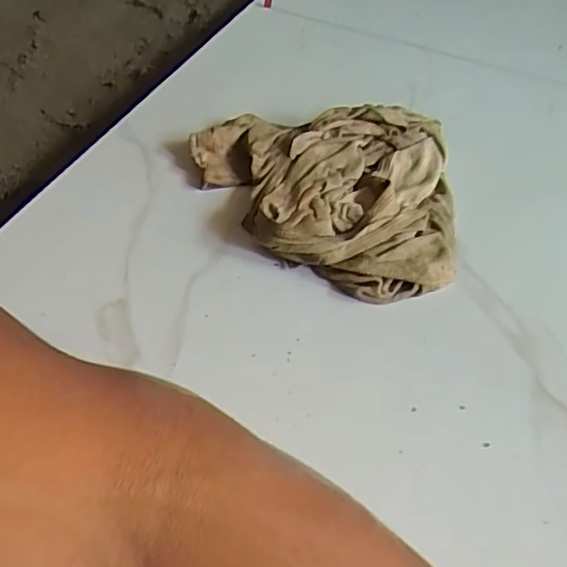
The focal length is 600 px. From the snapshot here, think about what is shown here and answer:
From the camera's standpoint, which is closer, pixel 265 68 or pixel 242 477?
pixel 242 477

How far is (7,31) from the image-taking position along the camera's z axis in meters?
0.714

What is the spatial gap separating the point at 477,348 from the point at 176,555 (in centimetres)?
27.2

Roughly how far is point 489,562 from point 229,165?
337mm

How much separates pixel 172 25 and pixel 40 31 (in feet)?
0.508

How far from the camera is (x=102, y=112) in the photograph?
2.000 feet

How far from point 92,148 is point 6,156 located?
0.427ft

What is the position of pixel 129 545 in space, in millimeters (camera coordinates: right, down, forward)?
(-43, 73, 166)

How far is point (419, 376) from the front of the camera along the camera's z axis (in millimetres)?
377

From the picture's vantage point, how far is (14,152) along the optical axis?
0.570 m

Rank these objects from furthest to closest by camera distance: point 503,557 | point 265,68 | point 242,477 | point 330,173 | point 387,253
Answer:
point 265,68
point 330,173
point 387,253
point 503,557
point 242,477

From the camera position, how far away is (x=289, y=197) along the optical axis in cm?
45.5

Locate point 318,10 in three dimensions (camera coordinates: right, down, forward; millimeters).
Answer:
(36, -283, 619)

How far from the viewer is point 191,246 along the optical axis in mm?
451

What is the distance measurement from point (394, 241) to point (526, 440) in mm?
153

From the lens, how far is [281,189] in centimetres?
46.2

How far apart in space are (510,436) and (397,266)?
12.9 cm

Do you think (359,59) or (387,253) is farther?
(359,59)

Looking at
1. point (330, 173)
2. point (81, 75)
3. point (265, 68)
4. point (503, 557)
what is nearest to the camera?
point (503, 557)

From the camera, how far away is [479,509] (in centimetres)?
33.5

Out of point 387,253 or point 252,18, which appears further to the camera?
point 252,18

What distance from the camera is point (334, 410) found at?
36.8 cm

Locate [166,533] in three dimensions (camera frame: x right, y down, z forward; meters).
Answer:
(-0.032, 0.069, 0.165)
